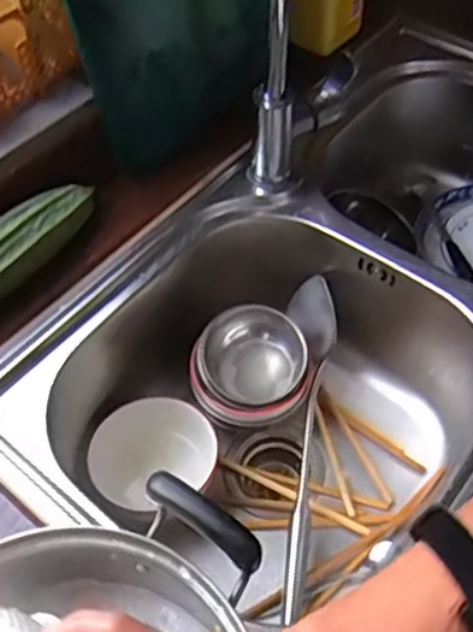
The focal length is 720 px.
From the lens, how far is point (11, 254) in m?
0.66

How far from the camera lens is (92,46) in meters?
0.65

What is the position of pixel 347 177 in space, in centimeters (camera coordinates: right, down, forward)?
(16.4, -20.5, 104.2)

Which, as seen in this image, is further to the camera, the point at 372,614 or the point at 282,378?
the point at 282,378

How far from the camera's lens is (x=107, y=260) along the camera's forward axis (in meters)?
0.72

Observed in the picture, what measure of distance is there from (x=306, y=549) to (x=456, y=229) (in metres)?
0.47

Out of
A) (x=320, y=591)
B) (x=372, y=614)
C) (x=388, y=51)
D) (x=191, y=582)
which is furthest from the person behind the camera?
(x=388, y=51)

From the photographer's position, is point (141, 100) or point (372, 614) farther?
point (141, 100)

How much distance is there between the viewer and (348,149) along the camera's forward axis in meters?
1.02

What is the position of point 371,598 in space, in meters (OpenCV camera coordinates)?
(0.063, 0.130, 0.344)

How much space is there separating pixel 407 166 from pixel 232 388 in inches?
17.86

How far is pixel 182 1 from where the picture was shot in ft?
2.39

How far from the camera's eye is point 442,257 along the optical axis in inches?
36.24

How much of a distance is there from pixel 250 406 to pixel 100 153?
31.1cm

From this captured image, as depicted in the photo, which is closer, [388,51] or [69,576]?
[69,576]

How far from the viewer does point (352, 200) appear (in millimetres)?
943

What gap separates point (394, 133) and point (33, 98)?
0.52m

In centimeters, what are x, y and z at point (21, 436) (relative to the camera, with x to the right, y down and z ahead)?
(-18.8, 10.4, 64.0)

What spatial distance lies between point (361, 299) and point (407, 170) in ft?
1.02

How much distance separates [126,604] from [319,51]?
698 millimetres

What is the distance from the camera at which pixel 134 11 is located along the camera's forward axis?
673 mm

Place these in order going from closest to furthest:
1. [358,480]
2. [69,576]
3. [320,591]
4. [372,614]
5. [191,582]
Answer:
[372,614], [191,582], [69,576], [320,591], [358,480]

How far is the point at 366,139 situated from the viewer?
1.01 m
